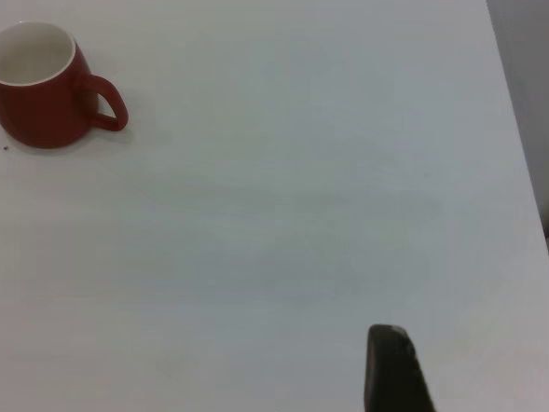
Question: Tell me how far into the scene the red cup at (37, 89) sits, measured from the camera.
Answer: 473 millimeters.

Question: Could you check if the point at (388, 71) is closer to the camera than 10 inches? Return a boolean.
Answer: False

